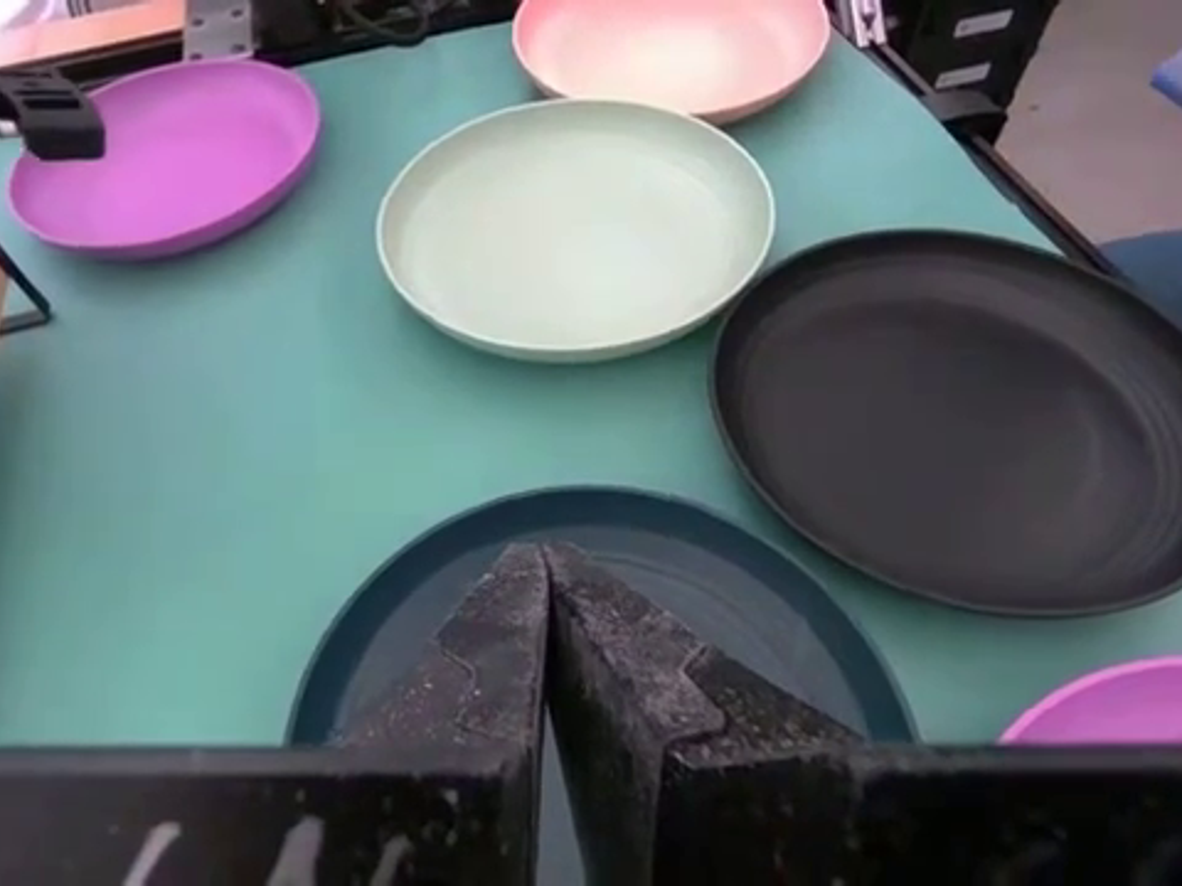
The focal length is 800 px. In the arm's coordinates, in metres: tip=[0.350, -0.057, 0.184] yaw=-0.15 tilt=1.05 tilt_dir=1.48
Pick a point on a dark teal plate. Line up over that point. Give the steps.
Dark teal plate: at (671, 554)
Where the gripper would land: (578, 880)
Error right in the image: about 0.043 m
Error up in the image: about 0.105 m
Image right, in the arm's axes = (cos(yaw), sin(yaw)) = (cos(-0.15), sin(-0.15)) = (0.989, -0.149)
Image up, in the arm's axes = (-sin(yaw), cos(yaw)) = (0.149, 0.989)
Move = error right * image right + error up * image up = 0.043 * (0.989, -0.149) + 0.105 * (0.149, 0.989) = (0.058, 0.097) m
New position = tip + move = (0.350, -0.057) + (0.058, 0.097) = (0.408, 0.040) m
Length of the move = sqrt(0.058^2 + 0.097^2) = 0.113 m
Lined up before moving (within 0.02 m)? 0.113 >= 0.02, so no
